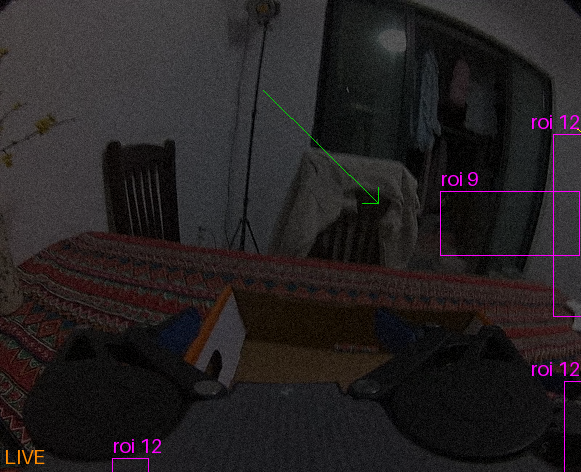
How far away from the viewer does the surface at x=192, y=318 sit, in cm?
11.8 cm
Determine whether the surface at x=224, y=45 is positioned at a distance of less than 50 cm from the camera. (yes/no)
No
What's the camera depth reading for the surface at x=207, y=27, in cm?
99.6 cm
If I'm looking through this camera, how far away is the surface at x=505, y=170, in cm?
173.0 cm
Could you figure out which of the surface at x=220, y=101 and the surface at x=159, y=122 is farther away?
The surface at x=220, y=101
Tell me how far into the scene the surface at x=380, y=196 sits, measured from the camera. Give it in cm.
104.8 cm
